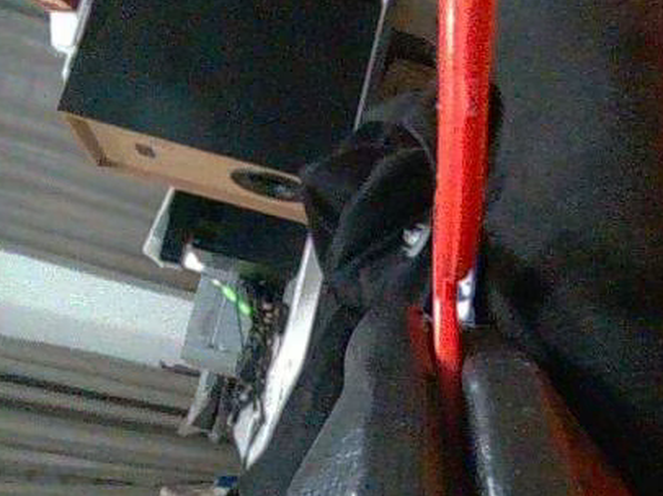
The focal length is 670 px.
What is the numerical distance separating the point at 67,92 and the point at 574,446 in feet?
2.851

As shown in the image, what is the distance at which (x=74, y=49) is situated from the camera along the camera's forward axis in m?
0.843

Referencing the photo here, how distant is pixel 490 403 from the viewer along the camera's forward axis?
0.067m

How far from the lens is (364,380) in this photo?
0.071 metres

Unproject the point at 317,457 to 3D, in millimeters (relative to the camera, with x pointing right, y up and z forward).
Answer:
(-1, -21, 66)

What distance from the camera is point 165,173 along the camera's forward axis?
0.968 meters

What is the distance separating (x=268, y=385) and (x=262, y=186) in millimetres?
280

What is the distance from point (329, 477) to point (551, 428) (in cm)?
2.2

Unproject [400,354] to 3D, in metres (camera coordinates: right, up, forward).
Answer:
(0.008, -0.012, 0.075)

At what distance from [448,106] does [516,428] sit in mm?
33

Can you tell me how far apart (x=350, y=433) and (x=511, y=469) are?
1.6 cm

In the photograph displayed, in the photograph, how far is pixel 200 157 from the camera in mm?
866

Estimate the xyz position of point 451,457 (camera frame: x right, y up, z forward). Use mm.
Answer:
(12, -21, 65)

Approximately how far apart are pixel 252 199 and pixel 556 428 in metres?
0.926

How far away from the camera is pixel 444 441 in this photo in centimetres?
6.6

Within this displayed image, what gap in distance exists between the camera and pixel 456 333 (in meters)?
0.080

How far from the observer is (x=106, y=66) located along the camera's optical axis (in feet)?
2.763

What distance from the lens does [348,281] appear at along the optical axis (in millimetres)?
166
